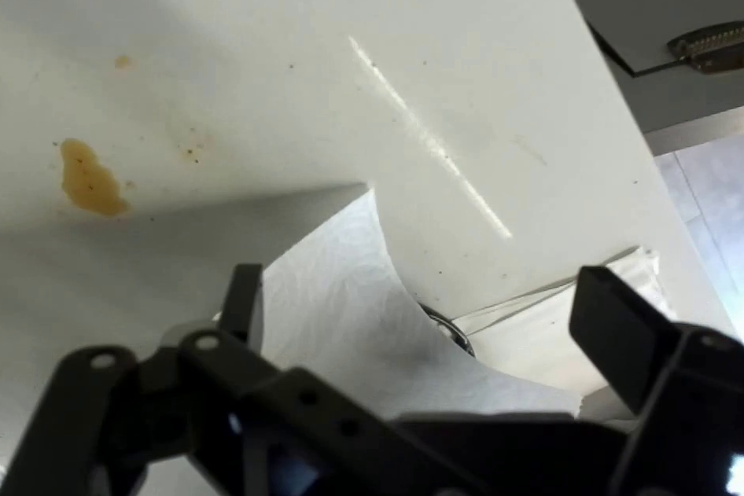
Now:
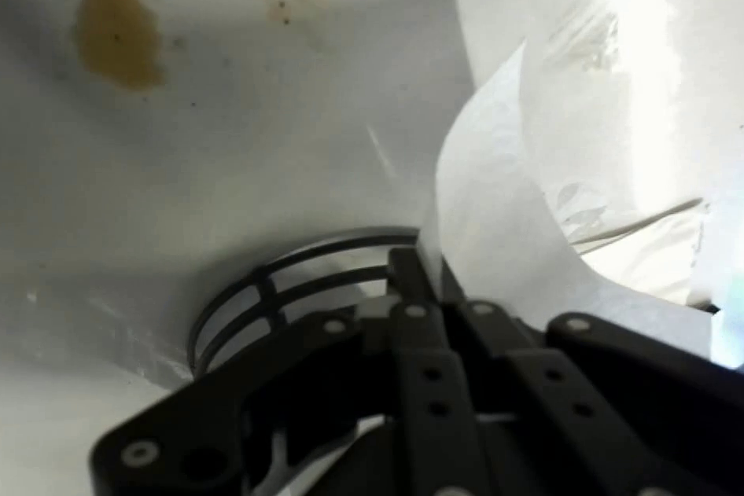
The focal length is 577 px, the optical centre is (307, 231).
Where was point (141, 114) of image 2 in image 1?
[119, 230]
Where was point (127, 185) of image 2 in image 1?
[124, 277]
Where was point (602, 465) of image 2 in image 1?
on the gripper
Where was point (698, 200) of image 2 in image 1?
[635, 247]
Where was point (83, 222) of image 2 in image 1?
[101, 305]
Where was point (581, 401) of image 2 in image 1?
on the gripper
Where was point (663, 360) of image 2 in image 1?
on the gripper
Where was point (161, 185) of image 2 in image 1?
[147, 276]
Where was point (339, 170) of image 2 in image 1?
[276, 253]
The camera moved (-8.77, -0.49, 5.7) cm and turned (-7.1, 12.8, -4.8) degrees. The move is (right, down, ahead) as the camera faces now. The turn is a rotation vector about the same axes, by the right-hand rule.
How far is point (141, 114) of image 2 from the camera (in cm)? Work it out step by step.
Match in image 1: (119, 230)
Lens distortion: small
With the camera's turn undone = (119, 230) rotated by (7.1, -12.8, 4.8) degrees = (-36, 130)
Disparity in x = -36 - 141 = -177 px
Pixels from centre = -36 - 307 = -343 px
Depth = (focal length · move right - pixels from centre · move ahead) / disparity = (577 · (-8.77) - (-343) · 5.7) / (-177) = (-5060.29 - (-1955.1)) / (-177) = -3105.19 / (-177) = 17.5 cm
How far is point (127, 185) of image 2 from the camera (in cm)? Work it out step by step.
Match in image 1: (124, 277)
Lens distortion: small
With the camera's turn undone = (124, 277) rotated by (7.1, -12.8, 4.8) degrees = (-32, 183)
Disparity in x = -32 - 127 = -159 px
Pixels from centre = -32 - 307 = -339 px
Depth = (focal length · move right - pixels from centre · move ahead) / disparity = (577 · (-8.77) - (-339) · 5.7) / (-159) = (-5060.29 - (-1932.3)) / (-159) = -3127.99 / (-159) = 19.7 cm
